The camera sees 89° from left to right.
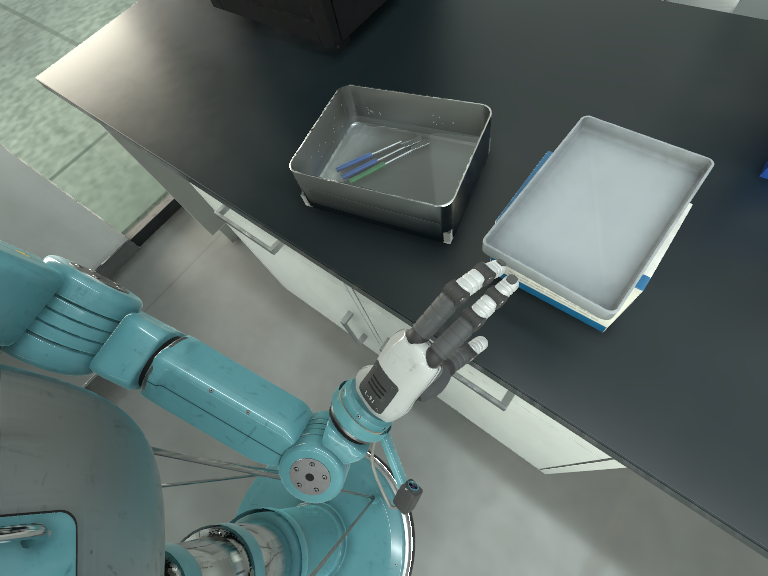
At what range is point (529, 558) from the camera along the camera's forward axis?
1.077m

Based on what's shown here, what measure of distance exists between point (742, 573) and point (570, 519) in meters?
0.405

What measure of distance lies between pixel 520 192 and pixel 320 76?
1.831ft

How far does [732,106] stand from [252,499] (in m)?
1.271

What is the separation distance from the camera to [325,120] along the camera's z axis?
0.628 m

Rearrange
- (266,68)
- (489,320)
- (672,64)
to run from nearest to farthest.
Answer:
1. (489,320)
2. (672,64)
3. (266,68)

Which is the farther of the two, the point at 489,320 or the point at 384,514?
the point at 384,514

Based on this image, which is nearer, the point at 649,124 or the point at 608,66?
the point at 649,124

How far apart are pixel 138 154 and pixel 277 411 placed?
1.236 metres

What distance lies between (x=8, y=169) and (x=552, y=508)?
204.6 cm

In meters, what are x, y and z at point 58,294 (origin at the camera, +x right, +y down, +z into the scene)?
(-0.283, 0.006, 0.340)

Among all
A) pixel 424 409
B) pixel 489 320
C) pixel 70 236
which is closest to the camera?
pixel 489 320

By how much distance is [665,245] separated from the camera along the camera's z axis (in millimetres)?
391

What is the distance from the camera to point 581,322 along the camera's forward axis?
49.1 centimetres

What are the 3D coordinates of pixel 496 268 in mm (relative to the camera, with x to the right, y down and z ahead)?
(91, -16, 316)

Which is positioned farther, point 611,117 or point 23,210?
point 23,210

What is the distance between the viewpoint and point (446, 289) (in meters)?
0.306

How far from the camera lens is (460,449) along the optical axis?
1226 millimetres

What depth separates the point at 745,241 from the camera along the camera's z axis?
501mm

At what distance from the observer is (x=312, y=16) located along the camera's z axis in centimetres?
76.2

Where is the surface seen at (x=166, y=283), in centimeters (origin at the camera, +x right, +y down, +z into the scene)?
(-95.7, -2.0, 171.9)

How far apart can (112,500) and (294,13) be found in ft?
2.856

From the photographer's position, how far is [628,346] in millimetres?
469
